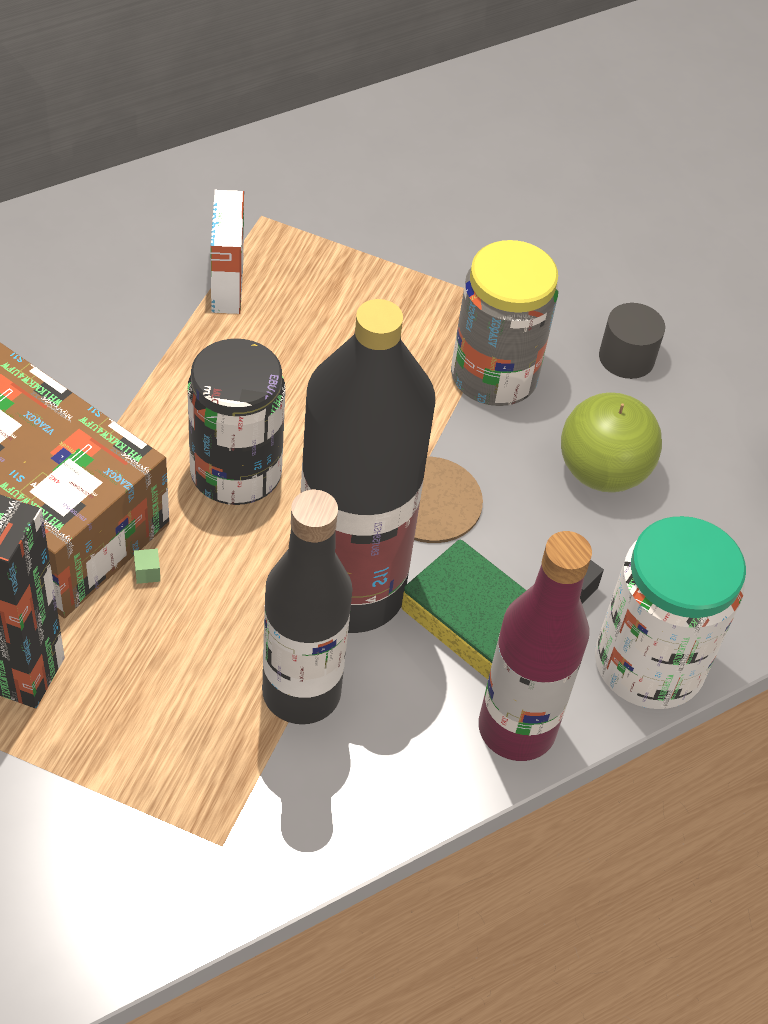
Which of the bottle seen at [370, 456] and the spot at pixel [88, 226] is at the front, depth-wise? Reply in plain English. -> It's the bottle seen at [370, 456].
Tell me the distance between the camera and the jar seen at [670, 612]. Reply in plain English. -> I'd say 114.8 cm.
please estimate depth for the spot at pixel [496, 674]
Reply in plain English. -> 115.4 cm or so.
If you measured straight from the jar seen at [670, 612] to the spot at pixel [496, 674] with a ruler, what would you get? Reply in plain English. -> Straight line: 13.0 cm.
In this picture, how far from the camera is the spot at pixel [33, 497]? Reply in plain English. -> The depth is 121.5 cm.
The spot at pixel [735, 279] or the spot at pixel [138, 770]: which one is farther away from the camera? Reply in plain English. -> My answer is the spot at pixel [735, 279].
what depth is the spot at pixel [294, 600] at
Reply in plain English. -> Somewhere near 109.9 cm.
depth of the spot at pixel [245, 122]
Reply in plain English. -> Looks like 167.3 cm.
